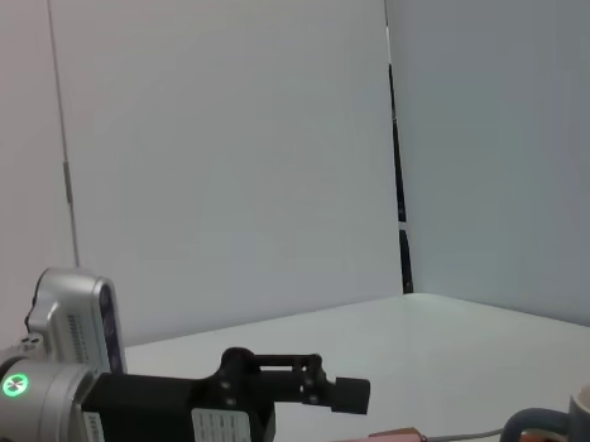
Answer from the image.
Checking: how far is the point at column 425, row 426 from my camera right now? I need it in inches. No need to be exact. approx. 20 inches
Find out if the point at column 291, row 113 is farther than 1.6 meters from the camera no
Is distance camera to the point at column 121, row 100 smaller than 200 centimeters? yes
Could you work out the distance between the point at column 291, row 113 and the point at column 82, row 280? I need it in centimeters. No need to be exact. approx. 55 centimeters
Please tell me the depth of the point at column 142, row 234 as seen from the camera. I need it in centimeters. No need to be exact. approx. 88 centimeters
